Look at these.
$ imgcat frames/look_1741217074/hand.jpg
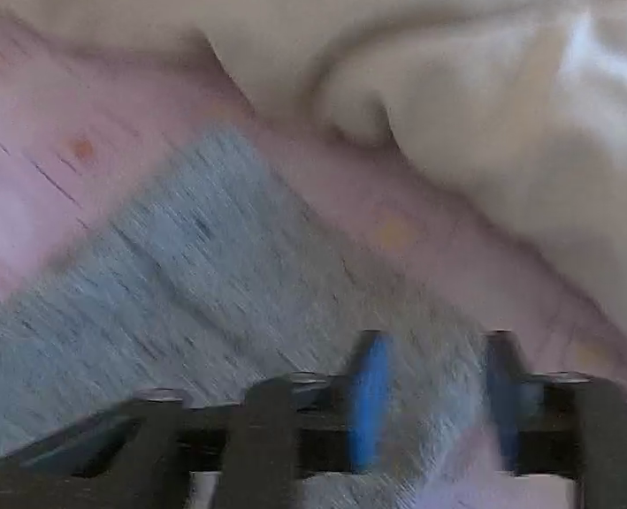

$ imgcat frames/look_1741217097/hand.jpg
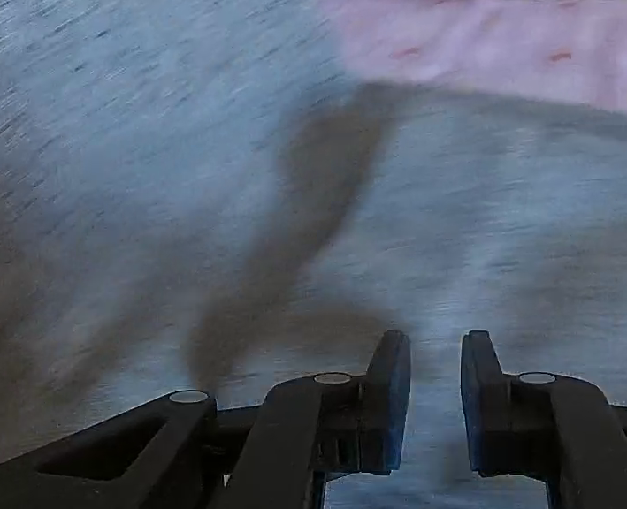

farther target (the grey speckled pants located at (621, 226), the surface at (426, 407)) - The grey speckled pants located at (621, 226).
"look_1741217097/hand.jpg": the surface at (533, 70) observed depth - 304 mm.
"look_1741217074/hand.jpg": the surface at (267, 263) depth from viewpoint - 192 mm.
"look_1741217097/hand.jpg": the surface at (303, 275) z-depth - 201 mm.
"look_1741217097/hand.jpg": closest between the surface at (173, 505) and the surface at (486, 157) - The surface at (173, 505).
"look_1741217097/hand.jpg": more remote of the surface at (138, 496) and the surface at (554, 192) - The surface at (554, 192).
